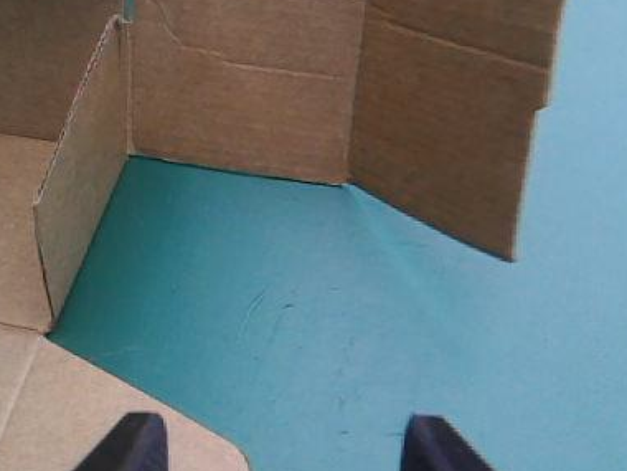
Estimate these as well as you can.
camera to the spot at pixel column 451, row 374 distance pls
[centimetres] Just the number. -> 31.0
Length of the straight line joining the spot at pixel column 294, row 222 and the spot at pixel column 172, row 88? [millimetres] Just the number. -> 78
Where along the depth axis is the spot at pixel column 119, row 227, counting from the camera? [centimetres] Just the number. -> 35.1
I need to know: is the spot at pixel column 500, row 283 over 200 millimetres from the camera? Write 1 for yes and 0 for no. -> 1
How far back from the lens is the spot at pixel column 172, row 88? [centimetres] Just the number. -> 35.1
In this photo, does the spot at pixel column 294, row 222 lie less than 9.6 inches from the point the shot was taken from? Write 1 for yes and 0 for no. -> 0
